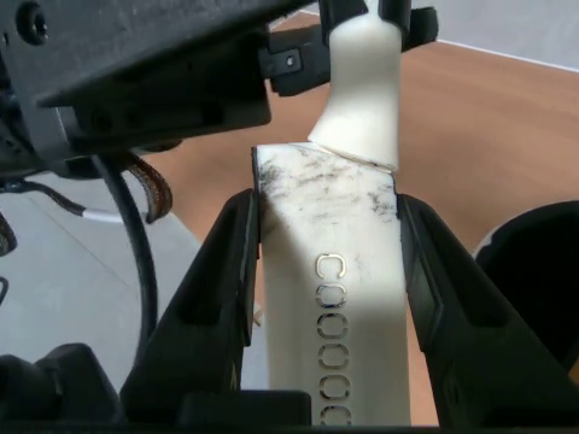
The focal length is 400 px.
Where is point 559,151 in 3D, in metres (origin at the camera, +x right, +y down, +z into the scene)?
(0.361, -0.088, 0.514)

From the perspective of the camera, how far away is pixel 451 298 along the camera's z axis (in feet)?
0.291

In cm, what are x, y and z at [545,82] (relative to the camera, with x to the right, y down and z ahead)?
(40.8, -21.4, 61.2)

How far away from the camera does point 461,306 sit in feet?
0.284

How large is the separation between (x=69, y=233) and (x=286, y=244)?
94.3cm

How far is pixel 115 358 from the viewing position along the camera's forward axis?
1.139m

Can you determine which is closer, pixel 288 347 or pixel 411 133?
pixel 288 347

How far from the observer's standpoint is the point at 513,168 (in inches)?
20.32

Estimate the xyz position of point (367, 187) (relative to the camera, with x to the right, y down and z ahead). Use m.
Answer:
(0.025, -0.010, 0.126)

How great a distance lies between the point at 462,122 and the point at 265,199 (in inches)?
22.28

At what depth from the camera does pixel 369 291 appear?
0.122m

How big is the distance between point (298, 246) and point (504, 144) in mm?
533

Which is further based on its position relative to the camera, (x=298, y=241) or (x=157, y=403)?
(x=298, y=241)

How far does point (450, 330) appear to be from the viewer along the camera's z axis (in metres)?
0.081

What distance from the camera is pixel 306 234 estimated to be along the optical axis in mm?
126

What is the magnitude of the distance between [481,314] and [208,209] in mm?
571

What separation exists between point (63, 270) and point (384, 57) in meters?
1.018

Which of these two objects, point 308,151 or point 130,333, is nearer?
point 308,151

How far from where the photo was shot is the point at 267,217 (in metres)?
0.128

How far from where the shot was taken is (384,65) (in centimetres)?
12.6

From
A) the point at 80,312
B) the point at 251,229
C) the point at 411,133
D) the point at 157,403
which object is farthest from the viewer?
the point at 80,312

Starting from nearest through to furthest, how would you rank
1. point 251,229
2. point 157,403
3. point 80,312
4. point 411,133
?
point 157,403
point 251,229
point 411,133
point 80,312

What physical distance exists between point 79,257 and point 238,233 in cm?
98.3
